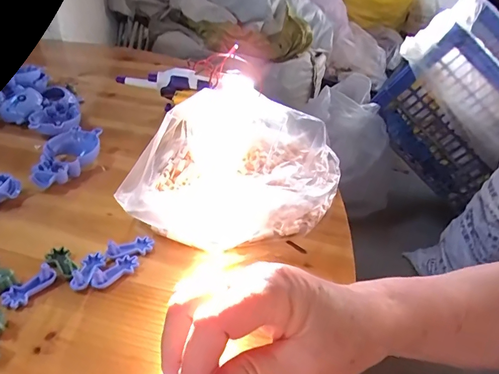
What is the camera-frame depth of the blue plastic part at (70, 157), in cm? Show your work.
Edge pixels: (30, 173), (99, 140)
True size across the line of sight ~ 8.9 cm
Apparent size = sqrt((99 - 30)**2 + (173 - 140)**2) = 76 px
Focal length ~ 390 px
Depth = focal length * true size / apparent size = 390 * 8.9 / 76 = 45.7 cm
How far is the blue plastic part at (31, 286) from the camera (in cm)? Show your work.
Edge pixels: (4, 306), (52, 268)
True size across the line of sight ~ 4.7 cm
Apparent size = sqrt((52 - 4)**2 + (306 - 268)**2) = 61 px
Depth = focal length * true size / apparent size = 390 * 4.7 / 61 = 30.0 cm
